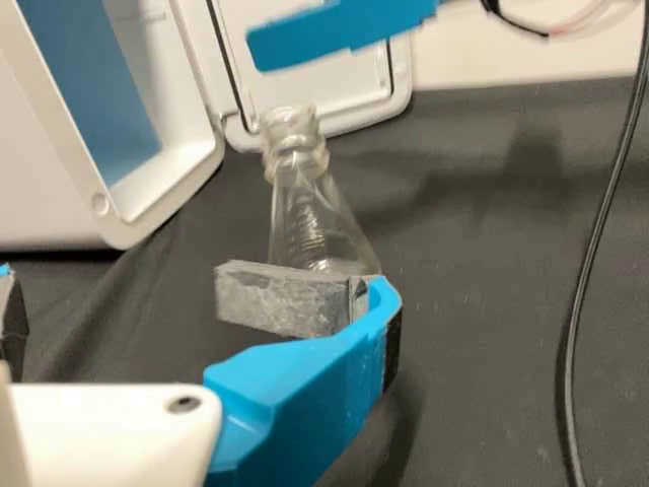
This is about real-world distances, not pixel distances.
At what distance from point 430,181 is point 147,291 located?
0.927ft

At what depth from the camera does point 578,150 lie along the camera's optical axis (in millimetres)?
445

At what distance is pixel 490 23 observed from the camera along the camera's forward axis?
0.64m

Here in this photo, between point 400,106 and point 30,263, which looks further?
point 400,106

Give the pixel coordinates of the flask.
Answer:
[304,213]

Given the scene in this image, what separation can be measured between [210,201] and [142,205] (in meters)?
0.08

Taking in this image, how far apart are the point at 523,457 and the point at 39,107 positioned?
0.39 m

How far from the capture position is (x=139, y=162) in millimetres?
574

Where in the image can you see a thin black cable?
(570,354)

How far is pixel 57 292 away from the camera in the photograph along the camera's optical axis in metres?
0.41

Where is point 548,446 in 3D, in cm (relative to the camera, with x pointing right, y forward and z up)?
(10.1, 20.6, -9.0)

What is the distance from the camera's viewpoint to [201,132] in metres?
0.60

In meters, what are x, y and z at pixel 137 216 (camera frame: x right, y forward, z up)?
(-0.181, 0.448, 0.028)

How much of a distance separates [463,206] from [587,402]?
8.18 inches

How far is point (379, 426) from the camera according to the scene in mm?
231

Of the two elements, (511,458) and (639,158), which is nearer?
(511,458)

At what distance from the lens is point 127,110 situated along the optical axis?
0.56 m

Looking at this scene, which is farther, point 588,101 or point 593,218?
point 588,101

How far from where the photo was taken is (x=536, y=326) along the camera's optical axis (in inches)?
10.52
